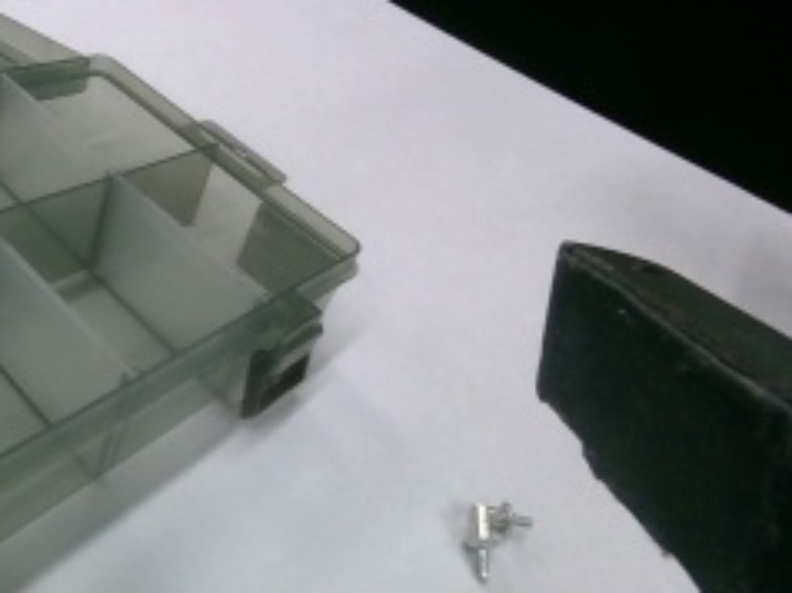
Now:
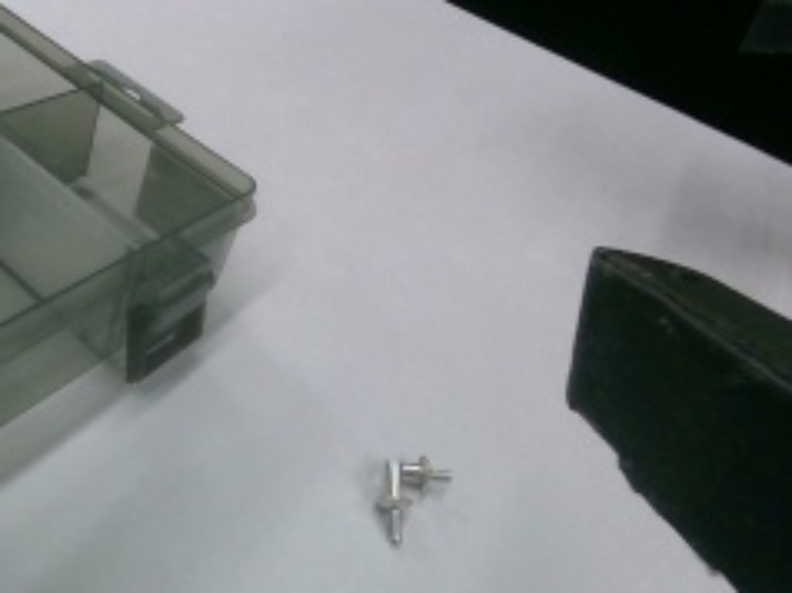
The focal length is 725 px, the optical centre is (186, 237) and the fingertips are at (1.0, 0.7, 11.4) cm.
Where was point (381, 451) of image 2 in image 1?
[466, 495]
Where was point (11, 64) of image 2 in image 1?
[121, 117]
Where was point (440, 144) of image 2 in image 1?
[511, 208]
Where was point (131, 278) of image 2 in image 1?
[256, 327]
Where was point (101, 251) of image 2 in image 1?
[232, 303]
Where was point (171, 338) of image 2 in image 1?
[278, 381]
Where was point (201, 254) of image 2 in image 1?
[315, 308]
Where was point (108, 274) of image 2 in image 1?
[239, 325]
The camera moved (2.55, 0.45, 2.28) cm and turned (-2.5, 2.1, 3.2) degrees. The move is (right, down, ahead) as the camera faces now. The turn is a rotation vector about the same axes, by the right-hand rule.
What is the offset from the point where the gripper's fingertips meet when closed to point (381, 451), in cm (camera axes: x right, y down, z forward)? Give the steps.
Match in image 1: (466, 495)
Lens distortion: small
Without the rotation = (466, 495) rotated by (2.5, -2.1, -3.2) degrees = (445, 442)
Parallax in x = 445 - 381 = 64 px
Pixels from centre = 445 - 186 = 259 px
Depth = (focal length * move right - pixels from centre * move ahead) / parallax = (725 * 2.55 - 259 * 2.28) / 64 = (1848.75 - 590.52) / 64 = 1258.23 / 64 = 19.7 cm
Right of the camera = (x - centre x) * depth / focal length = (381 - 186) * 19.7 / 725 = 5.3 cm
Down from the camera = (y - centre y) * depth / focal length = (451 - 237) * 19.7 / 725 = 5.8 cm
Offset = (right, down, depth) - fingertips = (5.3, 5.8, 19.7) - (1.0, 0.7, 11.4) = (4.3, 5.1, 8.3) cm
Between the fingers? no
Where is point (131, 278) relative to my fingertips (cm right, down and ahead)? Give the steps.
Match in image 1: (256, 327)
Lens distortion: small
Without the rotation = (256, 327) rotated by (2.5, -2.1, -3.2) degrees = (233, 292)
Parallax in x = 233 - 131 = 102 px
Pixels from centre = 233 - 186 = 47 px
Depth = (focal length * move right - pixels from centre * move ahead) / parallax = (725 * 2.55 - 47 * 2.28) / 102 = (1848.75 - 107.16) / 102 = 1741.59 / 102 = 17.1 cm
Right of the camera = (x - centre x) * depth / focal length = (131 - 186) * 17.1 / 725 = -1.3 cm
Down from the camera = (y - centre y) * depth / focal length = (278 - 237) * 17.1 / 725 = 1.0 cm
Offset = (right, down, depth) - fingertips = (-1.3, 1.0, 17.1) - (1.0, 0.7, 11.4) = (-2.3, 0.3, 5.7) cm
Between the fingers? no
